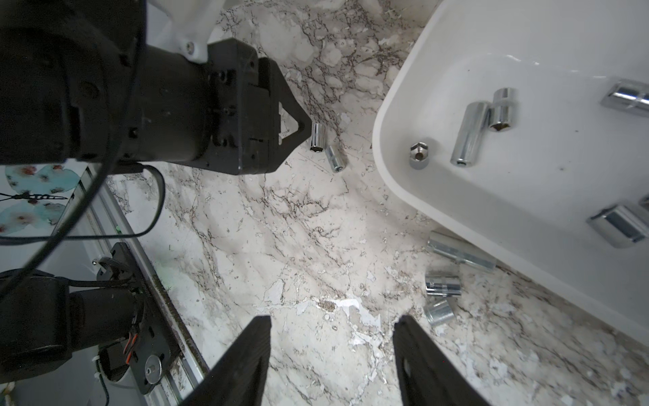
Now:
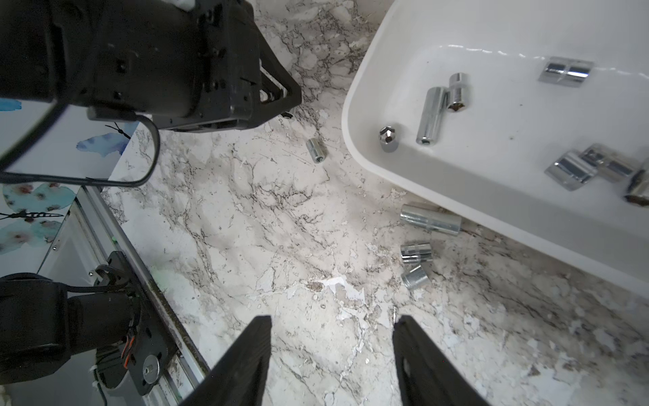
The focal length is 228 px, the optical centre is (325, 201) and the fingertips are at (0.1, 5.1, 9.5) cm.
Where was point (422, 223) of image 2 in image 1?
[452, 254]
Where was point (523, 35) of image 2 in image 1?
[590, 50]
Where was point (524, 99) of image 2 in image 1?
[581, 125]
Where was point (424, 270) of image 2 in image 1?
[449, 305]
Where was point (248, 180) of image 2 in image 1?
[260, 182]
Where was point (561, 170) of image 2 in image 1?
[609, 225]
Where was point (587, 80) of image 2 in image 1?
out of view
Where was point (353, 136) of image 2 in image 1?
[385, 156]
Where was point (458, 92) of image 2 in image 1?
[504, 110]
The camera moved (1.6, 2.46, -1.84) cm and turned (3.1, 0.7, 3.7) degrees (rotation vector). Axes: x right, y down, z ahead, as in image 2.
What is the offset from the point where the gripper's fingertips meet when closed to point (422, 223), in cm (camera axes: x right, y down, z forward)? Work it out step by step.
Match in image 1: (452, 254)
Lens distortion: small
With the camera's turn undone = (452, 254) rotated by (-3.1, -0.7, -3.7) degrees = (454, 258)
Parallax in y = 258 − 223 = 35 px
Pixels from centre = 258 − 201 = 57 px
Depth = (focal length × move down − pixels from centre × move ahead) ÷ parallax = (228 × 2.46 − 57 × (-1.84)) ÷ 35 = (560.88 − (-104.88)) ÷ 35 = 665.76 ÷ 35 = 19.0 cm
Right of the camera = (x − centre x) × depth ÷ focal length = (422 − 325) × 19.0 ÷ 228 = 8.1 cm
Down from the camera = (y − centre y) × depth ÷ focal length = (223 − 201) × 19.0 ÷ 228 = 1.8 cm
From the fingertips = (right, down, depth) − fingertips = (8.1, 1.8, 19.0) − (0.1, 5.1, 9.5) = (8.0, -3.3, 9.5) cm
Between the fingers? no
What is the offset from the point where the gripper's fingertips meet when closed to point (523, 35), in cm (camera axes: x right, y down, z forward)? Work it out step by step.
Match in image 1: (590, 50)
Lens distortion: small
With the camera's turn undone = (590, 50) rotated by (-3.1, -0.7, -3.7) degrees = (565, 53)
Parallax in x = 565 − 523 = 42 px
Pixels from centre = 565 − 325 = 240 px
Depth = (focal length × move right − pixels from centre × move ahead) ÷ parallax = (228 × 1.6 − 240 × (-1.84)) ÷ 42 = (364.8 − (-441.6)) ÷ 42 = 806.4 ÷ 42 = 19.2 cm
Right of the camera ≈ 16.7 cm
Down from the camera ≈ -13.1 cm
From the fingertips = (right, down, depth) − fingertips = (16.7, -13.1, 19.2) − (0.1, 5.1, 9.5) = (16.6, -18.2, 9.7) cm
Between the fingers? no
